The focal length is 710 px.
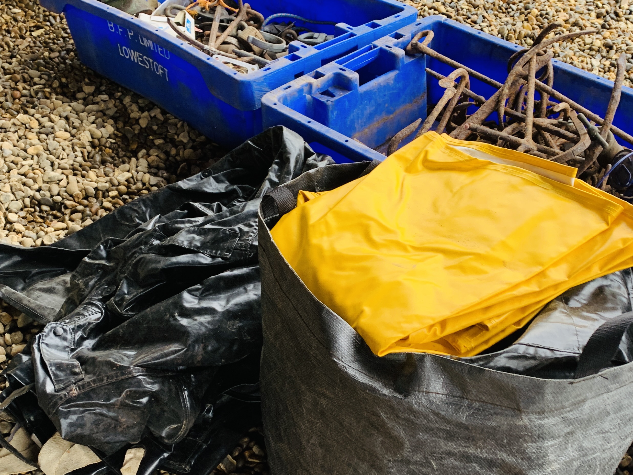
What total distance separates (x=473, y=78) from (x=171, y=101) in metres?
1.26

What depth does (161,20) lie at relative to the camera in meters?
3.08

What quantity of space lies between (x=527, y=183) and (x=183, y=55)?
1.60m

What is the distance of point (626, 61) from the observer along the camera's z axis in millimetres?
3341

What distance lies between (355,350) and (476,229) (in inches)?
14.6

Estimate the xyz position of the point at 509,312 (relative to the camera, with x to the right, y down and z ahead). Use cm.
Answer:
(35, 14, 129)

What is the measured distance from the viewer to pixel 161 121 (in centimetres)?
311

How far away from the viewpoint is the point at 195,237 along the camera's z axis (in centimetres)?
200

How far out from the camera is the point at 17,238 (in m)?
2.49

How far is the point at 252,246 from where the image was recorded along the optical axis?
77.6 inches

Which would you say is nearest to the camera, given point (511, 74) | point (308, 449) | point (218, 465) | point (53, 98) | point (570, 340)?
point (570, 340)

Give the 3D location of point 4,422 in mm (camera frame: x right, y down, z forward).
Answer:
(-844, 499, 1865)

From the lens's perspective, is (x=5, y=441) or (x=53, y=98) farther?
(x=53, y=98)

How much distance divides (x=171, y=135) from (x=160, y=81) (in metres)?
0.23

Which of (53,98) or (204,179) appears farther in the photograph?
(53,98)

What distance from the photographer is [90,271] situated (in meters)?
2.12

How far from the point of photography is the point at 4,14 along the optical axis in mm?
3781

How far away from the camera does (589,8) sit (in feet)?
12.9

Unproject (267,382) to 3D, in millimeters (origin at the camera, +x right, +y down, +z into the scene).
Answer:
(-114, 336, 1617)

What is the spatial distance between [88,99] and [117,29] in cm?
42

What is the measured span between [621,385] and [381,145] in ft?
5.64

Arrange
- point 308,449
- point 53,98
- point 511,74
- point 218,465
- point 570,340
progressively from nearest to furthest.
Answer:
point 570,340, point 308,449, point 218,465, point 511,74, point 53,98

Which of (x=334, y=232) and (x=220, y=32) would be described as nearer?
(x=334, y=232)
